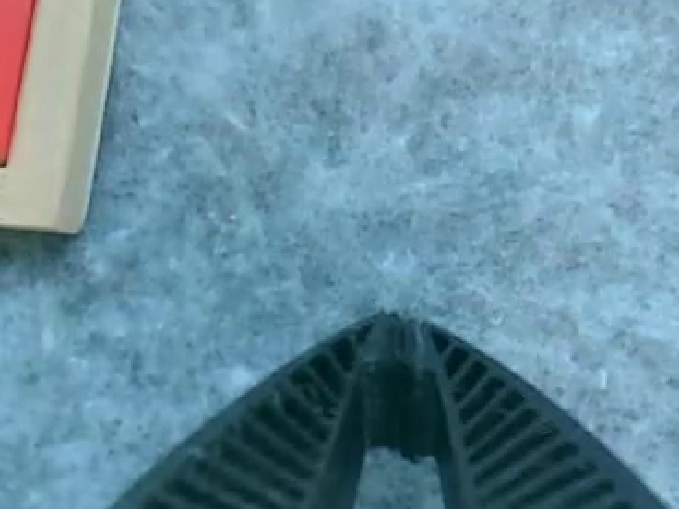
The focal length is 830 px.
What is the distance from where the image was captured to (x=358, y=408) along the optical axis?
0.367ft

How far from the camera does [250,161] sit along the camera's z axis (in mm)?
139

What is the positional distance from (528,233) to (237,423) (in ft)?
0.175

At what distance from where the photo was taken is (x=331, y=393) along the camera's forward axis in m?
0.112

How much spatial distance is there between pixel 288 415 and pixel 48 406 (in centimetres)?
5.4

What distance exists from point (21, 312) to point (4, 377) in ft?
0.034

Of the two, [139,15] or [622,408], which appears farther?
[139,15]

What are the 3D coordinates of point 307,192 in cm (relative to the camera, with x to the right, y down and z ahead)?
(-0.5, -1.0, 13.7)

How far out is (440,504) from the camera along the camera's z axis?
5.11 inches

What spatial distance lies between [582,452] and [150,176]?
84 millimetres

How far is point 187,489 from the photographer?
9.6 centimetres

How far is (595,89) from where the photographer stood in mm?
128

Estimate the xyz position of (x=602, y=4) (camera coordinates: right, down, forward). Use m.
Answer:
(0.042, -0.040, 0.128)

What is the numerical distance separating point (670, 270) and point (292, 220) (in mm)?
61

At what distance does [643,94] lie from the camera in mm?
126

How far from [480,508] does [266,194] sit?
6.7 cm

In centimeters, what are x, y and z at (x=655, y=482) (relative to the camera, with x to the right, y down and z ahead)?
(4.7, 3.4, 12.3)

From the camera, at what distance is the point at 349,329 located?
12.2cm

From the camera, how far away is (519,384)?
0.107 metres
